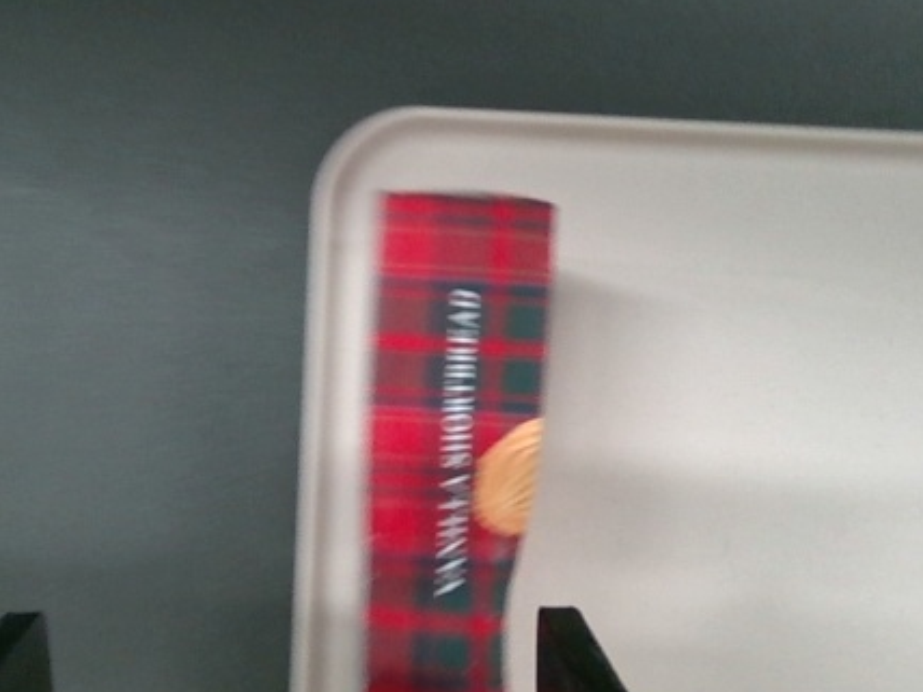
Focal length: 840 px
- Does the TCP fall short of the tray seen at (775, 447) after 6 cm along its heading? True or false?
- true
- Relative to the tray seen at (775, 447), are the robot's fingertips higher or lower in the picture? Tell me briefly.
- In the picture, the robot's fingertips appear lower than the tray seen at (775, 447).
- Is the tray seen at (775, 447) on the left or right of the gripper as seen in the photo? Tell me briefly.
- Relative to the gripper, the tray seen at (775, 447) is on the right.
